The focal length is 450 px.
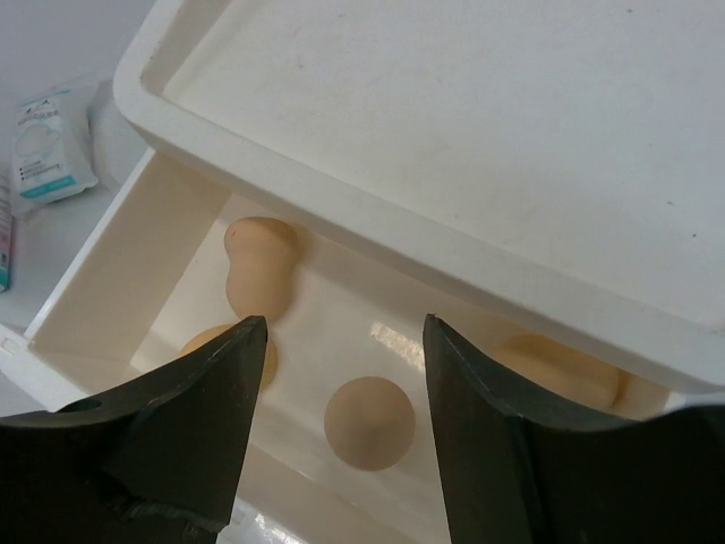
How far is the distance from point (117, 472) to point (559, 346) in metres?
0.167

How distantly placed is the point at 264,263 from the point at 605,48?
0.569ft

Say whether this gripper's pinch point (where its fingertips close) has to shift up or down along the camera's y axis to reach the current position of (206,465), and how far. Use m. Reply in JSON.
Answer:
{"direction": "down", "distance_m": 0.024}

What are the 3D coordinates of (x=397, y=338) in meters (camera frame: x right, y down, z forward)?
(0.018, 0.031, 0.228)

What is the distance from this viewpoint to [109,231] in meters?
0.200

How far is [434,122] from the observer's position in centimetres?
17.5

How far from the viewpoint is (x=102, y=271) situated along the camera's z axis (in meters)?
0.206

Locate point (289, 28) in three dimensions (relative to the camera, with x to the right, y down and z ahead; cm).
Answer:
(-3.4, -11.5, 20.2)

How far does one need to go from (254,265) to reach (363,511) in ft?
0.420

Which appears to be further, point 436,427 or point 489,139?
point 489,139

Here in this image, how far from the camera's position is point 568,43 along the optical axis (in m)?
0.179

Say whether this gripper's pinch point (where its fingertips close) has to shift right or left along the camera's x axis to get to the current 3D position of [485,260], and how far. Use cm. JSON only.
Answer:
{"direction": "right", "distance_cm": 4.8}

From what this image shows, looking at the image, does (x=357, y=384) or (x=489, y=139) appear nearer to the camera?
(x=489, y=139)

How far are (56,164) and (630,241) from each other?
52.0 cm

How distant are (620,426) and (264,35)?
21.6 cm

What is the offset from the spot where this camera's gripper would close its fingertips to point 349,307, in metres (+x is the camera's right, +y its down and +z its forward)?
(-0.001, -0.001, 0.087)

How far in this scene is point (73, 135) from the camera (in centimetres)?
46.9

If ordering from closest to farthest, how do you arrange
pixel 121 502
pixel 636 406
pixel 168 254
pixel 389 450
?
pixel 121 502 < pixel 636 406 < pixel 389 450 < pixel 168 254

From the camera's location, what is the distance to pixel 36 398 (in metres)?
0.178

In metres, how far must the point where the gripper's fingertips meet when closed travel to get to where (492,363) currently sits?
0.058

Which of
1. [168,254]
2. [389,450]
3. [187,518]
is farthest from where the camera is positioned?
[168,254]

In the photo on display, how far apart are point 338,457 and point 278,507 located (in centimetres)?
5.3

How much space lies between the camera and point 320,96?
18.7 cm

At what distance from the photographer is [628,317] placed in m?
0.138

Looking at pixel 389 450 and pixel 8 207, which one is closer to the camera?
pixel 389 450

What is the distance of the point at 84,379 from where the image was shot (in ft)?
0.620

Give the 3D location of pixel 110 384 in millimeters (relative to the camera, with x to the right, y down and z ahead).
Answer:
(-116, 49, 203)
